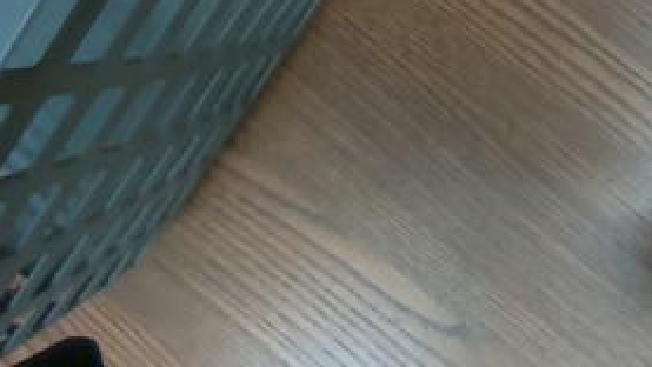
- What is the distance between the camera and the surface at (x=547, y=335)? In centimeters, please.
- 38.9 centimeters
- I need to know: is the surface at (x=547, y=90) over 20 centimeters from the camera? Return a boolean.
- True
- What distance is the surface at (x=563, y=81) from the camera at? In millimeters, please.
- 364 millimeters
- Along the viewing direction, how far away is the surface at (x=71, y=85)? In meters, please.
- 0.206 meters
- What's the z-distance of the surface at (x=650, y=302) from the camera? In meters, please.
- 0.367 meters
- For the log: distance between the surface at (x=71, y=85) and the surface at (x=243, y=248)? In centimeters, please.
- 24.2 centimeters
